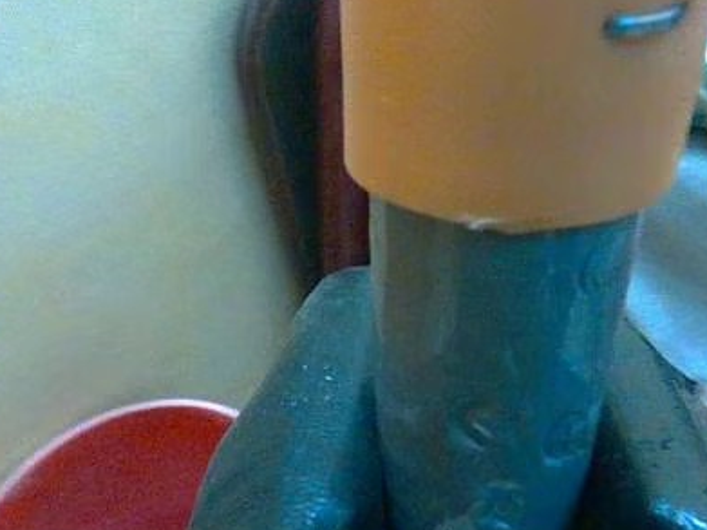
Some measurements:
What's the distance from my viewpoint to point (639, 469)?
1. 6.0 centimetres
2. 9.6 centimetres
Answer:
1.
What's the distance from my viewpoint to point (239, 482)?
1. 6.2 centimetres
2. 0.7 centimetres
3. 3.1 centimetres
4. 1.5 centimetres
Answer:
1.
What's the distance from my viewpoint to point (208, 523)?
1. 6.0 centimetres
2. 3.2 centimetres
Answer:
1.
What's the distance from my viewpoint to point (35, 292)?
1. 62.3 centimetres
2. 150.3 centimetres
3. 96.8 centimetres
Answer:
1.
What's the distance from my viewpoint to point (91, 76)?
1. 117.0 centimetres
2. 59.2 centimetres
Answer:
2.
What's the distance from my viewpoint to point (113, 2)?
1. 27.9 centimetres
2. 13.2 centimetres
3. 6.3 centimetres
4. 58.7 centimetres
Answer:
4.
